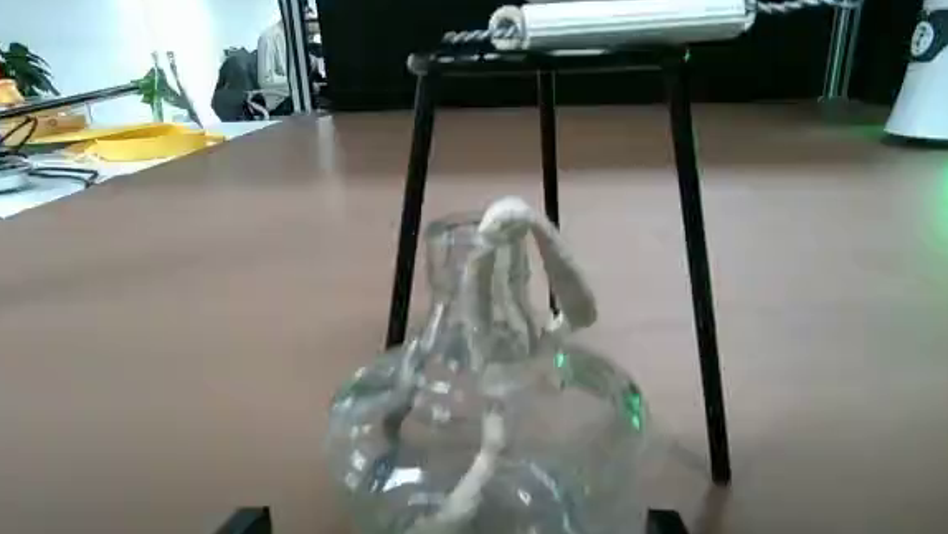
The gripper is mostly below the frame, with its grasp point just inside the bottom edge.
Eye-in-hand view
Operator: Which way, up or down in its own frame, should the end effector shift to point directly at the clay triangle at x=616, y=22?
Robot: up
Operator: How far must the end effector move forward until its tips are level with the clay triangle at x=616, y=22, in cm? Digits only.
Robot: 1.5
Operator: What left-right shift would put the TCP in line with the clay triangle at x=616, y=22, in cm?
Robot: right: 3.7
